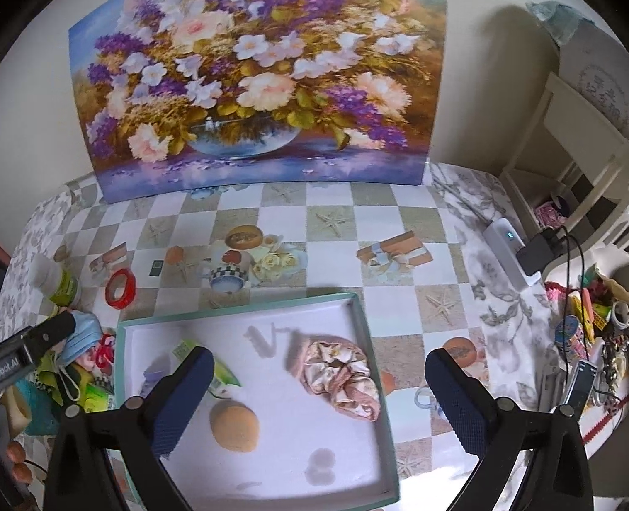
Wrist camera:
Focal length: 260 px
the large flower painting at column 254, row 86 range from camera (mm) = 279
distant one of the surface at column 288, row 115, the teal-rimmed tray at column 362, row 326 = surface at column 288, row 115
deeper object, the surface at column 186, row 376 vs the surface at column 482, row 381 = surface at column 482, row 381
estimated 3D distance, the surface at column 288, row 115 to the teal-rimmed tray at column 362, row 326 (mm) = 285
which farther the surface at column 202, row 415 vs the surface at column 488, row 92 = surface at column 488, row 92
